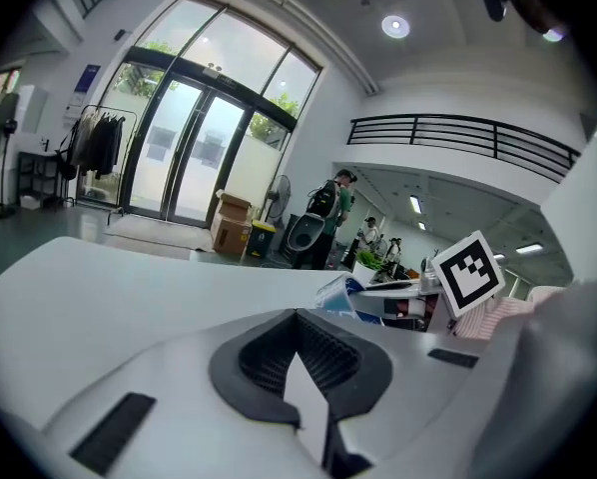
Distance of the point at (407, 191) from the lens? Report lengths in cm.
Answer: Roughly 337.0 centimetres from the viewpoint.
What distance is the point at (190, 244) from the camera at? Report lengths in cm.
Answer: Roughly 182.0 centimetres from the viewpoint.
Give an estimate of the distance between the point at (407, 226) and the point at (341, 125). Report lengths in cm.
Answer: About 496.7 centimetres, straight-line.
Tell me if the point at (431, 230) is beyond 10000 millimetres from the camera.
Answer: No.
